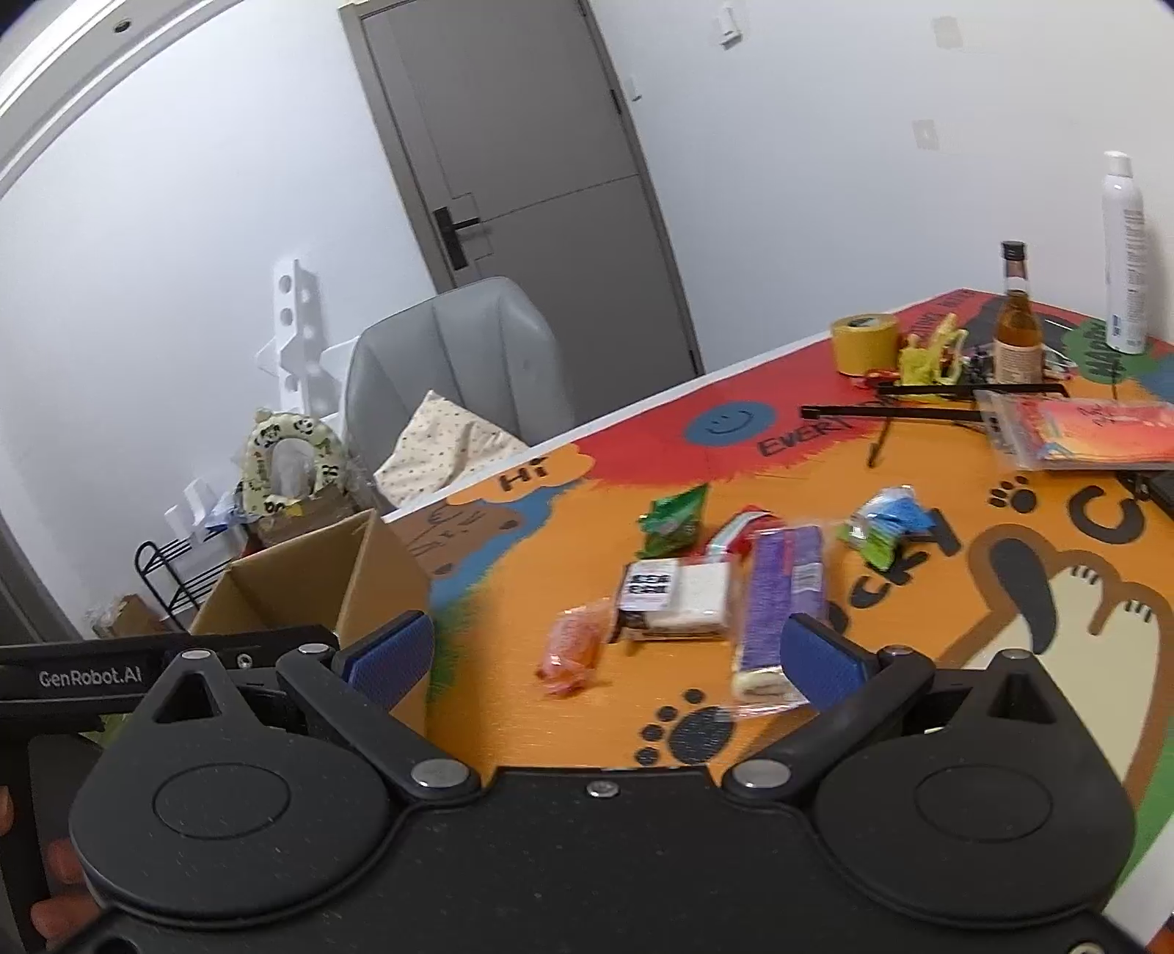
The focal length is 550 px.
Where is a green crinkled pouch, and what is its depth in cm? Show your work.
Pixel: (676, 518)
Endpoints: (638, 519), (700, 523)
Size in the image = sqrt((700 - 638)^2 + (523 - 519)^2) = 62 px
Actual size: about 4.3 cm
Distance from the camera = focal length * actual size / size in the image = 550 * 4.3 / 62 = 38.1 cm
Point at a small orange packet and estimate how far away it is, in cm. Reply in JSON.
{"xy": [574, 654], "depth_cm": 31.0}
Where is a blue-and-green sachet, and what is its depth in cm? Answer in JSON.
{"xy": [885, 525], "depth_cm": 31.1}
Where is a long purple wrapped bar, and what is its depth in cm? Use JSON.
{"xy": [778, 602], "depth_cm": 28.2}
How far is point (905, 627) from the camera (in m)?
0.266
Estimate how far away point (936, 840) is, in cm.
4.0
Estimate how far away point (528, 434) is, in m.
1.124
